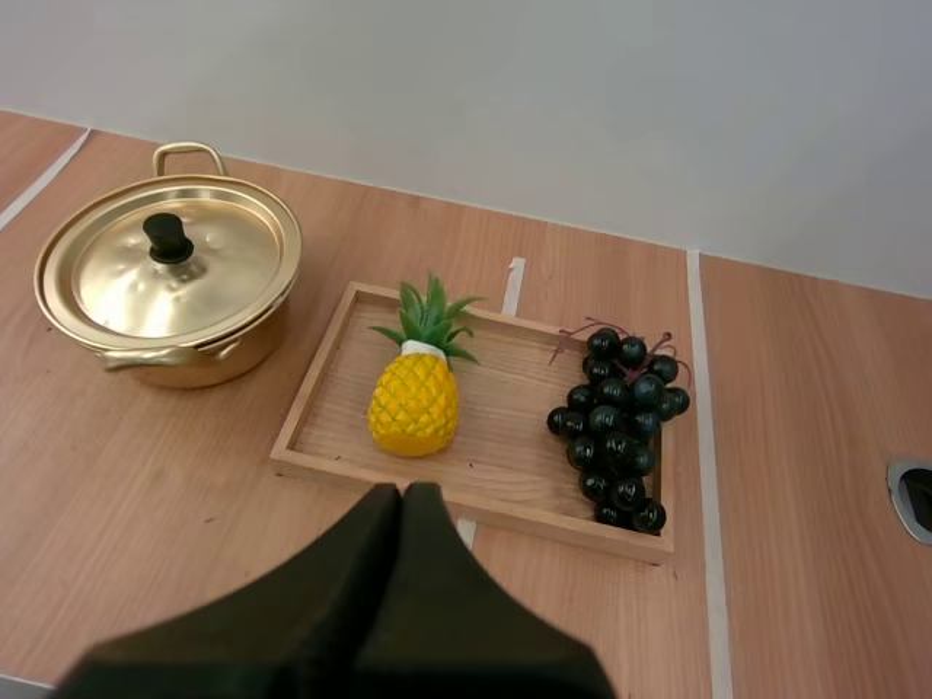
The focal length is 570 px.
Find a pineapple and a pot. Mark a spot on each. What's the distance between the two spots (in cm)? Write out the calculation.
Pineapple: at (415, 396), depth ~ 34.9 cm
Pot: at (169, 275), depth ~ 37.4 cm
Gap across the image ~ 18.3 cm
Depth gap = 37.4 - 34.9 = 2.5 cm
Straight-line distance = sqrt(gap across the image**2 + depth gap**2) = sqrt(18.3**2 + 2.5**2) = 18.5 cm
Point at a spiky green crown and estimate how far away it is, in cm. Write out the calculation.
Pixel: (428, 319)
Edge pixels: (425, 340), (438, 279)
Size in the image = sqrt((438 - 425)**2 + (340 - 279)**2) = 62 px
Actual size ~ 4.4 cm
Distance from the camera = focal length * actual size / size in the image = 570 * 4.4 / 62 = 40.5 cm
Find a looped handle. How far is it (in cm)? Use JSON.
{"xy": [185, 146], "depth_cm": 43.3}
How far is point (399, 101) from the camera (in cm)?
48.7
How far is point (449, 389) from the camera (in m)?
0.364
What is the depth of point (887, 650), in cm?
35.1
